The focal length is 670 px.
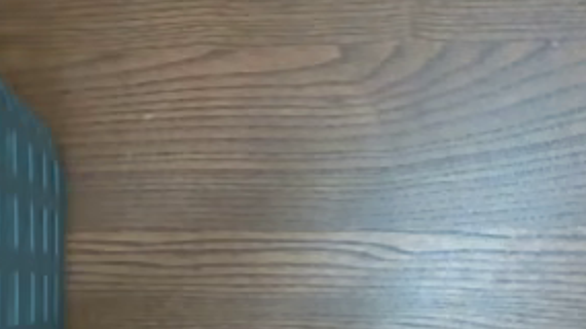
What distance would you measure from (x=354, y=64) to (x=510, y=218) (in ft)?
0.46

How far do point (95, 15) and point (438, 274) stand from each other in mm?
290

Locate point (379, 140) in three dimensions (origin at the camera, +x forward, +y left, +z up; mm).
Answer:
(434, -55, 15)

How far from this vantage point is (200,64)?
1.481 feet

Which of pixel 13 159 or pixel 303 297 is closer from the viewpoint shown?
pixel 13 159

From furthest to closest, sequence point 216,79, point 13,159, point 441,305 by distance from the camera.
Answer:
point 216,79 > point 441,305 > point 13,159

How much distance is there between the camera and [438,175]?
16.83 inches

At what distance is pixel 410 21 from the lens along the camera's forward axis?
447 mm

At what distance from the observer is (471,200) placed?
423 millimetres

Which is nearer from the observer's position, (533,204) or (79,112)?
(533,204)

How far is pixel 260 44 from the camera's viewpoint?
0.45 metres

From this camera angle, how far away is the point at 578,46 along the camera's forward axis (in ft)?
1.44

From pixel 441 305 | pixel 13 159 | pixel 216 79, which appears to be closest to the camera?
pixel 13 159

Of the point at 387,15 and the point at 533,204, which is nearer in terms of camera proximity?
the point at 533,204

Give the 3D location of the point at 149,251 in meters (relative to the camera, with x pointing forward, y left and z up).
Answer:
(0.430, 0.094, -0.057)

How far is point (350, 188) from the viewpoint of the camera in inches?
16.90

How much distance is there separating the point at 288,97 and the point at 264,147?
0.04 meters

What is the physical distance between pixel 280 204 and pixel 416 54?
0.13 m

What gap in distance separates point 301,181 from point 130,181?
0.11 metres

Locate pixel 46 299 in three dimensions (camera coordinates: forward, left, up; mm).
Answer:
(381, 144, -79)

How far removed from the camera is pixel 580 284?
16.14 inches

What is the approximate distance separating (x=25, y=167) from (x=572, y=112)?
1.083 ft

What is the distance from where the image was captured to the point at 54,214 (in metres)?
0.41
